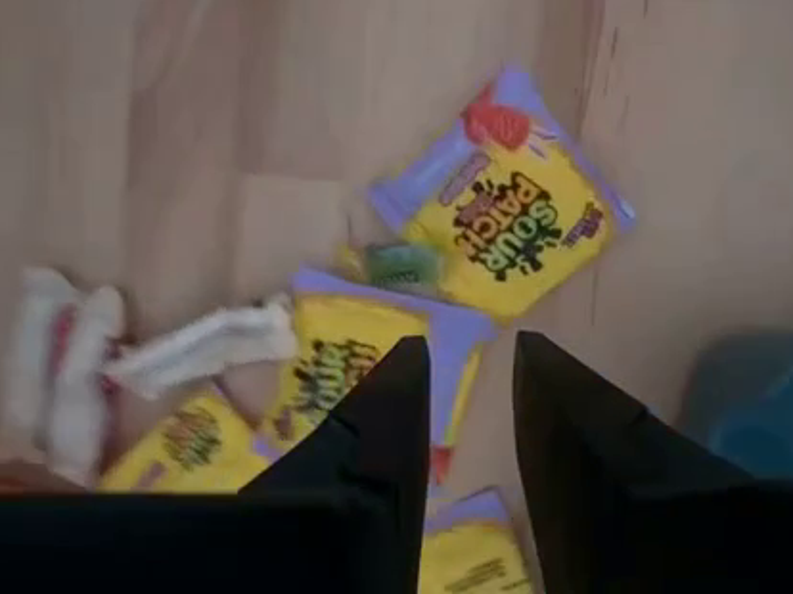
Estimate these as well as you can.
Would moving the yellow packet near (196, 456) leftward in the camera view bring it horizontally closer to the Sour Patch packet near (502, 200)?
No
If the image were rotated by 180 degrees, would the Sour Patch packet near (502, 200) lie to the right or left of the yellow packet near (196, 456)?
Left
